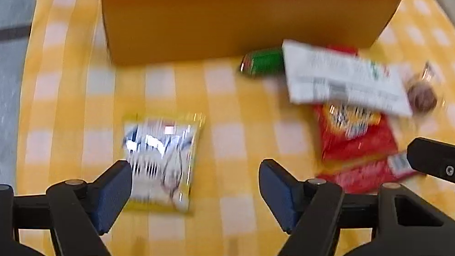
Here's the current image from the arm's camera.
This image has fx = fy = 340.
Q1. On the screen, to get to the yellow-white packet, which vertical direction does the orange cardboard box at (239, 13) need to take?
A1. Down

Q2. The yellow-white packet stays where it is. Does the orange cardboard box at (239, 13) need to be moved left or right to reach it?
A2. Left

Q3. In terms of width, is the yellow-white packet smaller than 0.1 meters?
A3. Yep

